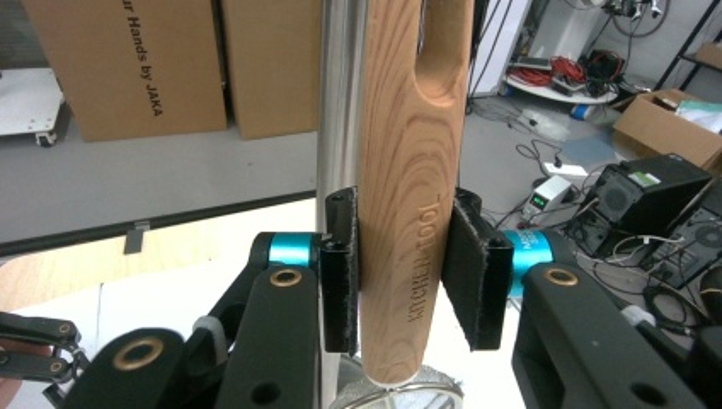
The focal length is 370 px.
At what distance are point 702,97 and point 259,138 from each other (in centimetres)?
300.2

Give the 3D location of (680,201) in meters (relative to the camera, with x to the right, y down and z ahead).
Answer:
(1.236, -0.006, 1.422)

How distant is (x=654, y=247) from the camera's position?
143.7cm

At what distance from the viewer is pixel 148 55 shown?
1493 mm

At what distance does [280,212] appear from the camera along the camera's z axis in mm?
593

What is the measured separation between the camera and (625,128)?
2229 mm

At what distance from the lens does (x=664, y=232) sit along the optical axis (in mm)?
1510

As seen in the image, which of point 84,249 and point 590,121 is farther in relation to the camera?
point 590,121

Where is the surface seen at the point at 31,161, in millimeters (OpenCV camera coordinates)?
(-1352, -174, 1506)

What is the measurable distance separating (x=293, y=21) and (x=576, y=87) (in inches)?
78.64

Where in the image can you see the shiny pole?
[341,103]

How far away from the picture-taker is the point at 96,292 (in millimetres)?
431

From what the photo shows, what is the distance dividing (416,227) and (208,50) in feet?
5.77

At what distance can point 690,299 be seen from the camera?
4.416 feet

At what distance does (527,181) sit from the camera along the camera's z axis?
1.91 m

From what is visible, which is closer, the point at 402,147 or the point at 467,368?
the point at 402,147

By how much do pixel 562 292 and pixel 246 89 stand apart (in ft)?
5.79

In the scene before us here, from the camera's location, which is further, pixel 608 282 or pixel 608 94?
pixel 608 94
